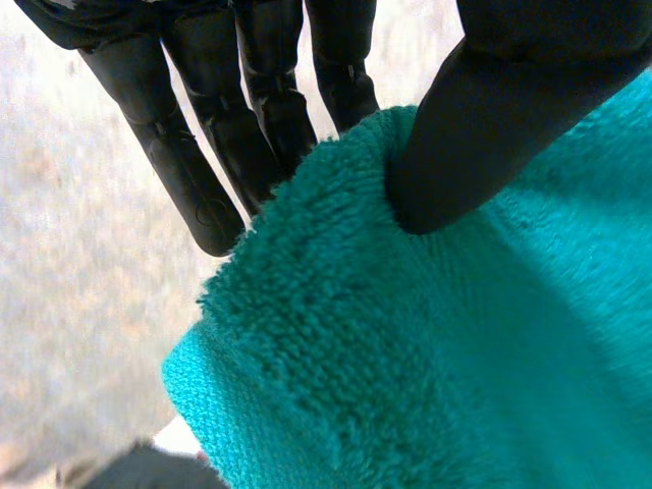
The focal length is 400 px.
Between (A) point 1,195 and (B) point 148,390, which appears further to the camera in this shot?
(B) point 148,390

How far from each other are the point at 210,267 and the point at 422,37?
569 millimetres

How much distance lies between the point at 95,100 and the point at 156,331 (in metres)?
0.345

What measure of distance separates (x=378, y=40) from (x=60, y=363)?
28.60 inches

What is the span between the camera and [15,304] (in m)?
0.538

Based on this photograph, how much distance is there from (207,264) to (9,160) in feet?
0.956

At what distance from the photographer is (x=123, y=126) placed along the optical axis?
574mm

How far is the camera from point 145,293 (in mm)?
596

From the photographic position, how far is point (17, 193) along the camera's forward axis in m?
0.531

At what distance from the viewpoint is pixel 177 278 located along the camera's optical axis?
0.611 m

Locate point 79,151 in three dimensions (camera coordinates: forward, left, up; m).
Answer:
(0.555, 0.346, 0.135)

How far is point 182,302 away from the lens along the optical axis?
616mm

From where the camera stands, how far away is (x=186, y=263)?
0.615 metres

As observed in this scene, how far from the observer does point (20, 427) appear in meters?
0.549

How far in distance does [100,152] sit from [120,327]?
255 mm

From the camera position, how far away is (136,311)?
1.943ft

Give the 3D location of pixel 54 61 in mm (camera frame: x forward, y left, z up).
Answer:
(538, 370, 253)

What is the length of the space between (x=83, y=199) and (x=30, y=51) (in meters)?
0.202

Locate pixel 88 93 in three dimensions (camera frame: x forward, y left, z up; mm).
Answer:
(555, 334, 217)
